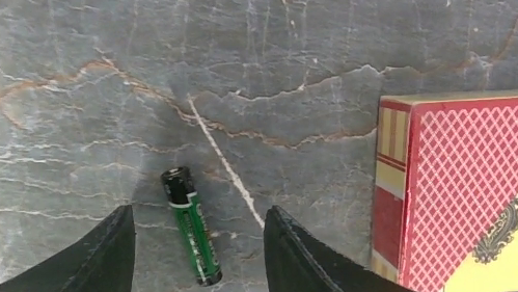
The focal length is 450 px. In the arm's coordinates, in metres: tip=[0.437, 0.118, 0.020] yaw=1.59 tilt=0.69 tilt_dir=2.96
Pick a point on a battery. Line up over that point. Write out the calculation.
Battery: pixel (178, 180)
Where the gripper would land: (197, 208)
Gap right in the picture ≈ -0.006 m
Gap up in the picture ≈ 0.010 m
Picture right, in the arm's axes = (cos(yaw), sin(yaw)) = (cos(1.59), sin(1.59)) = (-0.019, 1.000)
Picture up, in the arm's axes = (-sin(yaw), cos(yaw)) = (-1.000, -0.019)
Move = gap right × picture right + gap up × picture up = -0.006 × (-0.019, 1.000) + 0.010 × (-1.000, -0.019) = (-0.010, -0.006) m
New position = tip + move = (0.437, 0.118) + (-0.010, -0.006) = (0.427, 0.112) m
Distance to move = √((-0.010)² + (-0.006)²) = 0.012 m
Lined up to begin with (within 0.02 m)? 0.012 < 0.02, so yes
